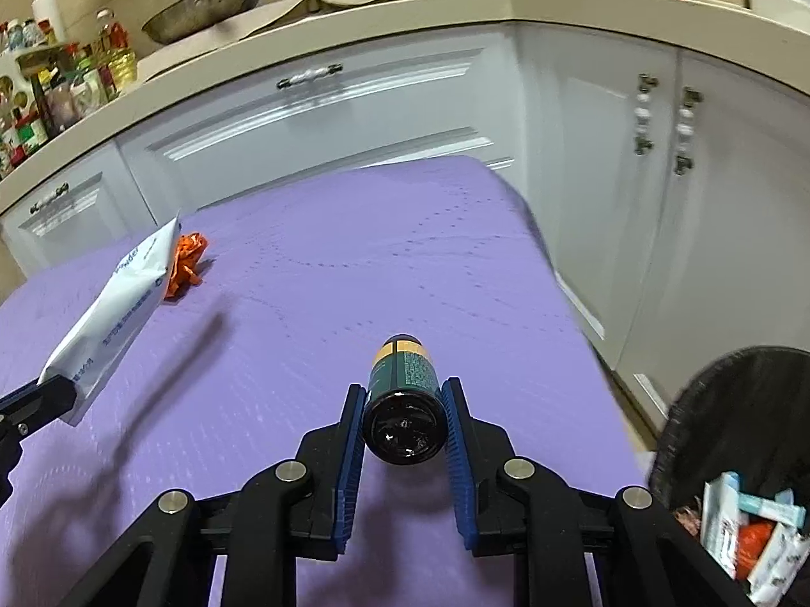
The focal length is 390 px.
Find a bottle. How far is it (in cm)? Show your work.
Position in the image: (403, 418)
Edge pixels: (364, 408), (439, 392)
Apparent size = sqrt((439 - 364)^2 + (408 - 392)^2) = 77 px
Physical size: about 2.1 cm
Distance = focal length * physical size / apparent size = 390 * 2.1 / 77 = 10.6 cm
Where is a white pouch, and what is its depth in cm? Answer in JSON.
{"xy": [94, 347], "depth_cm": 14.8}
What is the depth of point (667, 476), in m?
0.187
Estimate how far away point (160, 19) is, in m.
0.582
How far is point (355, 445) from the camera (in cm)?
9.3
